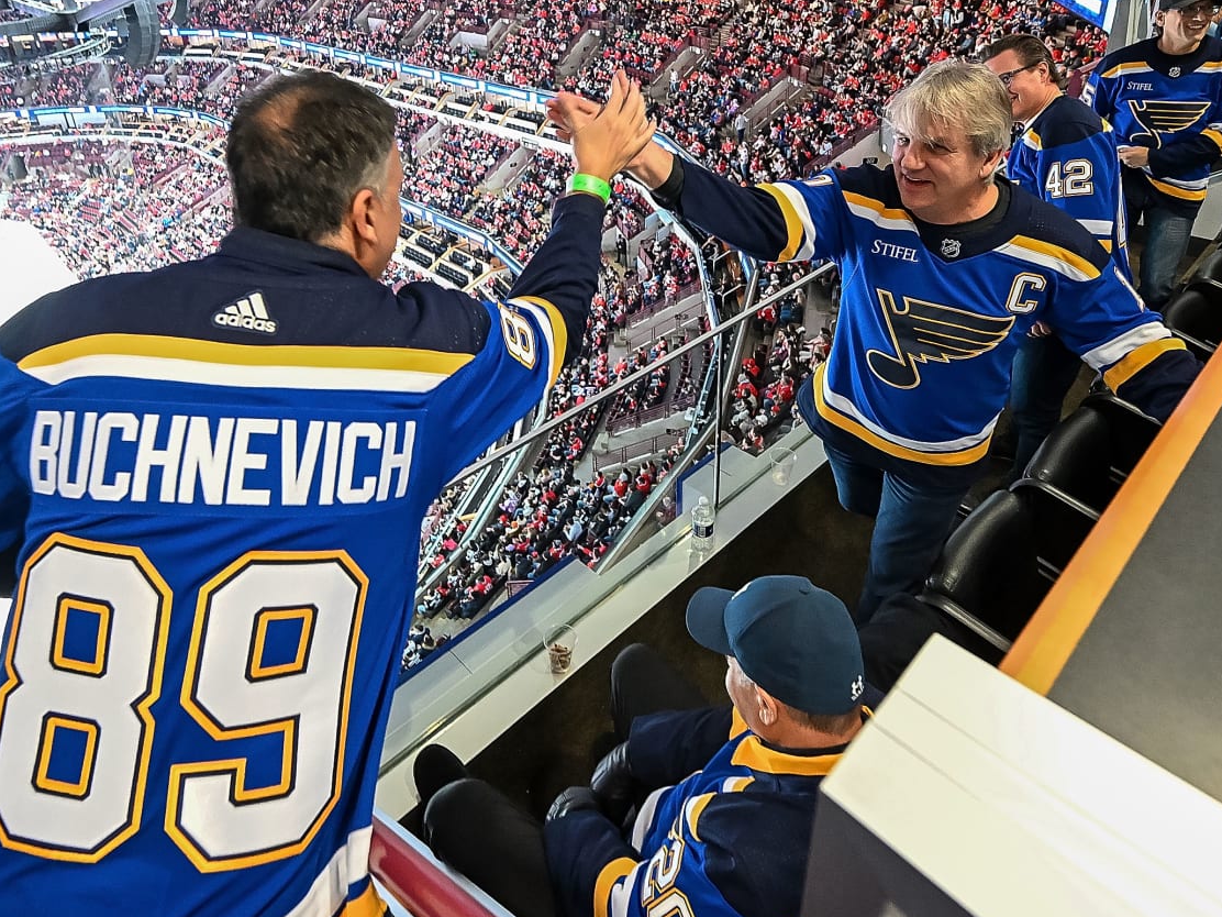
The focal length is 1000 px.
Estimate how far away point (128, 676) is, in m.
1.047
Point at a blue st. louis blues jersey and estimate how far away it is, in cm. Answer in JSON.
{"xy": [200, 576], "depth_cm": 105.7}
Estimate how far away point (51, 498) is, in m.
1.074
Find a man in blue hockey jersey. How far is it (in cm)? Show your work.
Position in the image: (930, 302)
Endpoints: (581, 99), (987, 448)
Size in pixels = √((987 - 581)² + (448 - 99)²) = 535 px
Physical size ≈ 97.2 cm
Distance = focal length · physical size / size in pixels = 1000 · 97.2 / 535 = 181.7 cm
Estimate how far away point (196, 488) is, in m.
1.064
